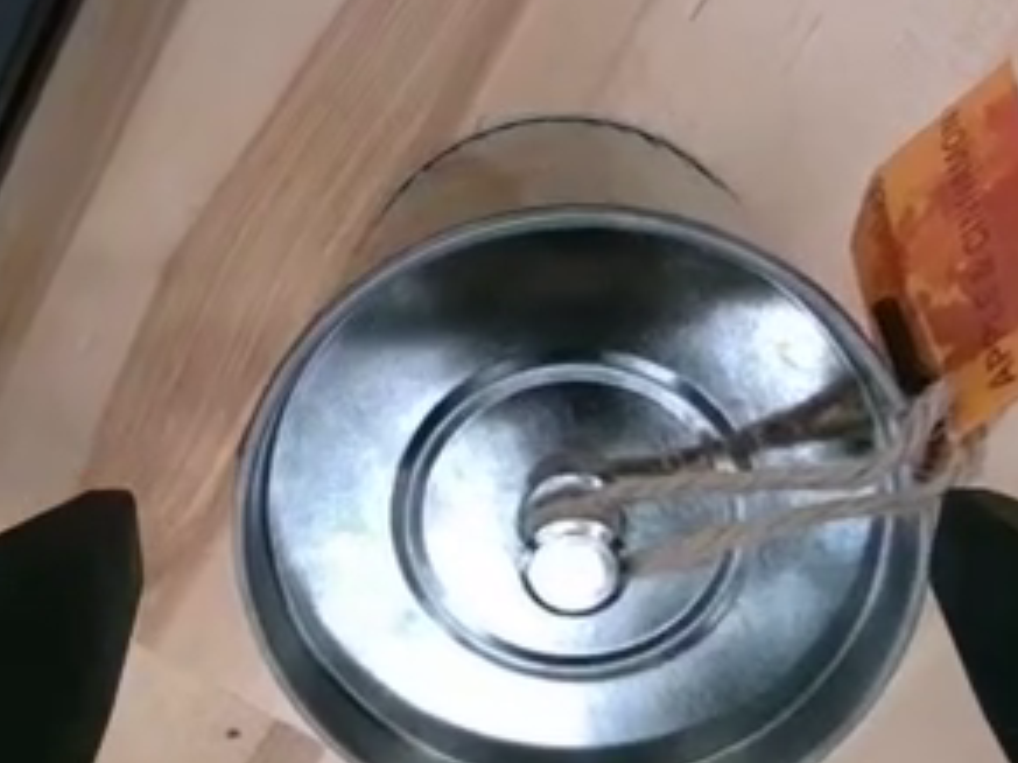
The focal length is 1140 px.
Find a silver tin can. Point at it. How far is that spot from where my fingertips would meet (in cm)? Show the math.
Where the fingertips would meet: at (551, 552), depth: about 11.0 cm
Silver tin can: at (564, 330), depth: about 11.6 cm
Ahead = object depth - fingertip depth = 11.6 - 11.0 = 0.6 cm
Right of the fingertips: about 0.2 cm
Down from the fingertips: about -2.1 cm
Total distance = sqrt(ahead^2 + right^2 + down^2) = sqrt(0.6^2 + 0.2^2 + (-2.1)^2) = 2.2 cm
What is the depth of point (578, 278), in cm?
11.5
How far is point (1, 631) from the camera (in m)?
0.08
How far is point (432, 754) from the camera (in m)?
0.14
